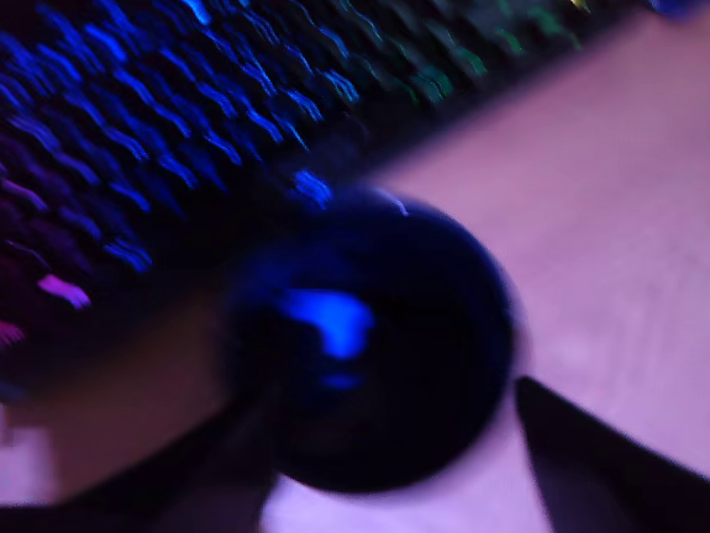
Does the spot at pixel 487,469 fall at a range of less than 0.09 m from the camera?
No.
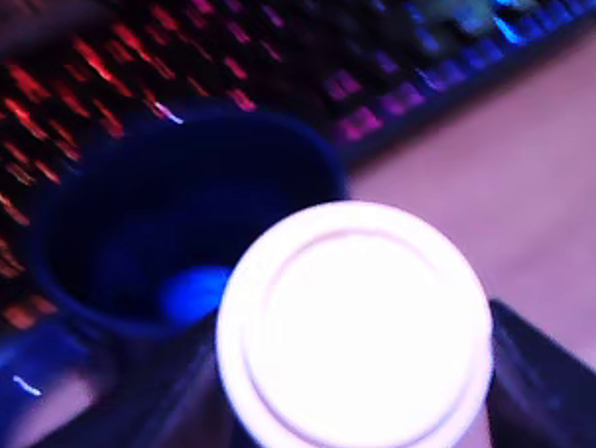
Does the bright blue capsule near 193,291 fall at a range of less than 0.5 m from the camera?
Yes.
